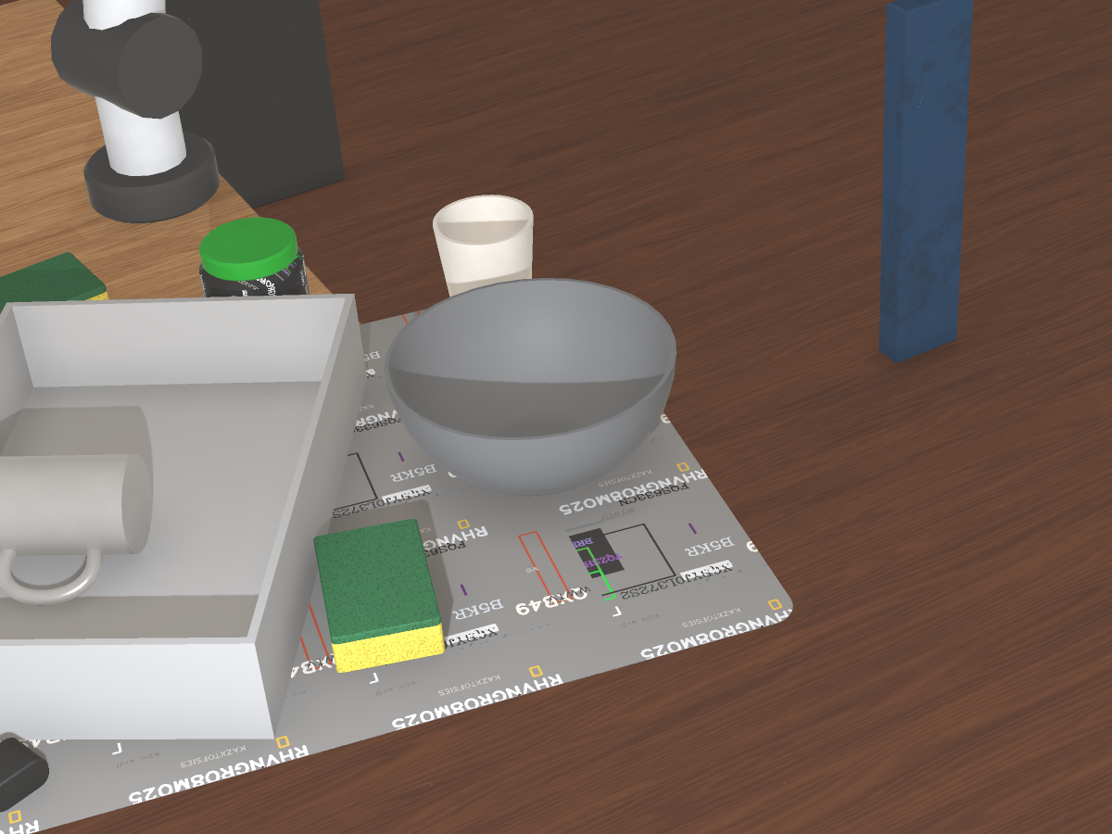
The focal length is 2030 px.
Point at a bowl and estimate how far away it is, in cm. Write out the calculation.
Position in the image: (532, 382)
Opposite edges: (387, 386), (671, 386)
Size in pixels = 671 - 387 = 284 px
Physical size: about 19.5 cm
Distance from the camera = focal length * physical size / size in pixels = 2030 * 19.5 / 284 = 139.4 cm
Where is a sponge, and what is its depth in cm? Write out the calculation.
Position in the image: (378, 596)
Opposite edges: (325, 605), (432, 585)
Size in pixels = sqrt((432 - 325)^2 + (605 - 585)^2) = 109 px
Physical size: about 6.7 cm
Distance from the camera = focal length * physical size / size in pixels = 2030 * 6.7 / 109 = 124.8 cm
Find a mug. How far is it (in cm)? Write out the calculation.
Position in the image: (70, 514)
Opposite edges: (75, 455), (75, 597)
Size in pixels = 597 - 455 = 142 px
Physical size: about 9.2 cm
Distance from the camera = focal length * physical size / size in pixels = 2030 * 9.2 / 142 = 131.5 cm
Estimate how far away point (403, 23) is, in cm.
408.5
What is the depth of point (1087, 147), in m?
3.456
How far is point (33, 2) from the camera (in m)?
2.154
